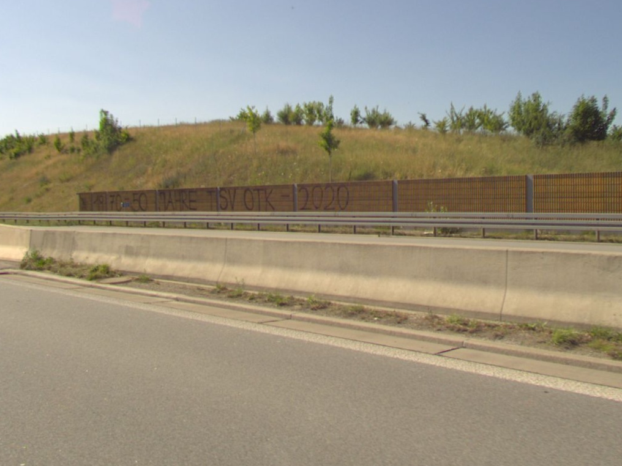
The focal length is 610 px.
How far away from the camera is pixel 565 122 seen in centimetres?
4365

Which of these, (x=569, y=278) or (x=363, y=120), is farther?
(x=363, y=120)

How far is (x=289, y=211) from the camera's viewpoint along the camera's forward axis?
30.6 m

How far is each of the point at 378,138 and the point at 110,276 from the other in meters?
38.1

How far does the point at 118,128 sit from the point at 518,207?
5410 cm

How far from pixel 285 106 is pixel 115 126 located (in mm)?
20089

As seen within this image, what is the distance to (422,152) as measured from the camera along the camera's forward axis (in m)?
40.1

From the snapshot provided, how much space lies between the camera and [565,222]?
64.7ft

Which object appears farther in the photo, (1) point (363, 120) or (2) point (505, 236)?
(1) point (363, 120)

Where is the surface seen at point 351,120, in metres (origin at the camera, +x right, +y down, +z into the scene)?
(3.81, -10.18, 56.37)

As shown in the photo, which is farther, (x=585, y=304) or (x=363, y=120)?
(x=363, y=120)

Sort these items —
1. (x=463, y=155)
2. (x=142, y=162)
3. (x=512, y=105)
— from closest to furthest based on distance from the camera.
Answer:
(x=463, y=155) → (x=512, y=105) → (x=142, y=162)

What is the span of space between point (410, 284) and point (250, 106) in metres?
40.4

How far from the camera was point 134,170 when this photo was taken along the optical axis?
5625 cm

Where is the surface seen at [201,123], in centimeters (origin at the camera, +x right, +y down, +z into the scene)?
(-1331, -1292, 7402)

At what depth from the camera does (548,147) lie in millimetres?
41033

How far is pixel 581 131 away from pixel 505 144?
6.71 m

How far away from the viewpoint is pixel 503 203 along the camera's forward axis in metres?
23.0

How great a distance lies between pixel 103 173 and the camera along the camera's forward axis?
59.2 meters

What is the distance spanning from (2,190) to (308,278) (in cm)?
7072

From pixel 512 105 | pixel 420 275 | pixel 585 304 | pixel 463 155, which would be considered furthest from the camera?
pixel 512 105

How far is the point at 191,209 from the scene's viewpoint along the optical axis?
1416 inches

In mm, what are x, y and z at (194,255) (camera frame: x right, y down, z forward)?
(-2064, 385, 10945)
